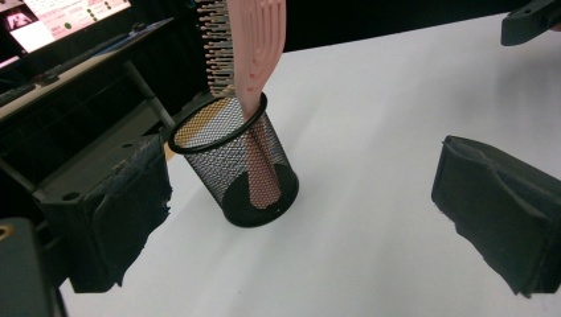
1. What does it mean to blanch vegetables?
Boil them briefly, then cool them in ice water.
2. Is the distance from the camera to the spot at pixel (152,16) greater than the distance to the cup @ (230,164)?
Yep
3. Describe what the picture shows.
A gripper with dark, worn finger pads is open around a black mesh holder with a pink hairbrush in it, with a desk and a lit screen in the background.
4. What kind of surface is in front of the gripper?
It is a plain white tabletop.
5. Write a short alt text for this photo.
A pink hairbrush stands in a black mesh holder between the dark fingers of a gripper.
6. For this image, determine the depth of the spot at pixel (474,103). I need it in cm. A rough figure will do.
29 centimeters
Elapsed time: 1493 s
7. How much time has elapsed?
The elapsed time is 1493 seconds.
8. which is nearer, the spot at pixel (179,171) or the spot at pixel (256,44)
The spot at pixel (256,44)
9. Estimate the camera's range to the spot at pixel (176,42). I need it in cm. A rough figure will do.
211 centimeters
